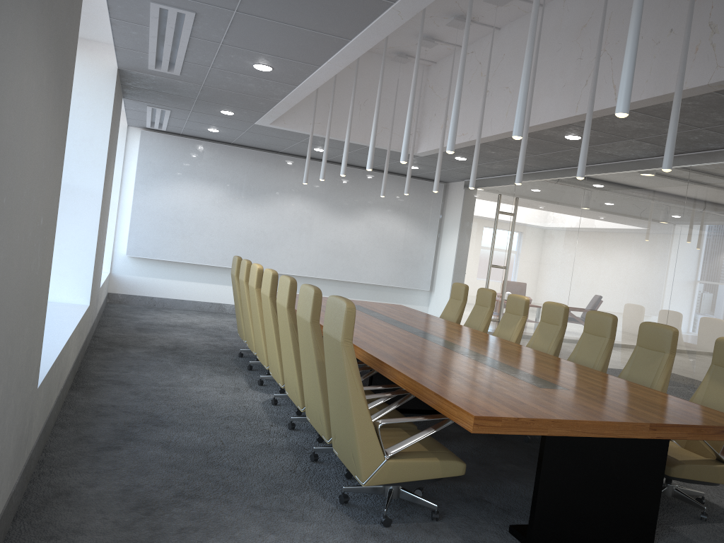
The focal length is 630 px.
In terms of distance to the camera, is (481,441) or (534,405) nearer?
(534,405)

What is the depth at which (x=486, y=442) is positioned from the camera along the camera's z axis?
6.21 metres

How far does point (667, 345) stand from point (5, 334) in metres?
5.41

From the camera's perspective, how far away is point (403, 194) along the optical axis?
46.2 ft

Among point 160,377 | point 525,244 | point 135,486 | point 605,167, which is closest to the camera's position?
point 135,486

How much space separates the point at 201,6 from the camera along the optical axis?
200 inches

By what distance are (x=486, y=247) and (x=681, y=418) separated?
846cm

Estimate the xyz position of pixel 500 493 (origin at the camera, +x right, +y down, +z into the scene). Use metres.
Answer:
(1.07, 1.72, 4.86)

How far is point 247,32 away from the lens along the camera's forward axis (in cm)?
558

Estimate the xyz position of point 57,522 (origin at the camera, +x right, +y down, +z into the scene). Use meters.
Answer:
(-1.70, 1.40, 3.50)

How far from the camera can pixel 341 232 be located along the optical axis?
13.7 metres

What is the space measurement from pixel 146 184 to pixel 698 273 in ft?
31.8

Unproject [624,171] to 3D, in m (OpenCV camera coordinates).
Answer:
(3.80, -1.45, 9.08)

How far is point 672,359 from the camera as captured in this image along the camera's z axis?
5.82 m

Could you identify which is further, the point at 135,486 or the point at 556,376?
the point at 556,376

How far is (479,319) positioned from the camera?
8927mm

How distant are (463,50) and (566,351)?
609cm

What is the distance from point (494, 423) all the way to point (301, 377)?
2237mm

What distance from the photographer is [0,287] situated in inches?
97.1

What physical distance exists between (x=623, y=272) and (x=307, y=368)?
19.1ft

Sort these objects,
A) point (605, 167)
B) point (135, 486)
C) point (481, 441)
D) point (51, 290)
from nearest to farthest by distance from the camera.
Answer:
point (135, 486)
point (481, 441)
point (51, 290)
point (605, 167)

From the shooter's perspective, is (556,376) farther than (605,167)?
No

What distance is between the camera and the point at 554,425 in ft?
12.1
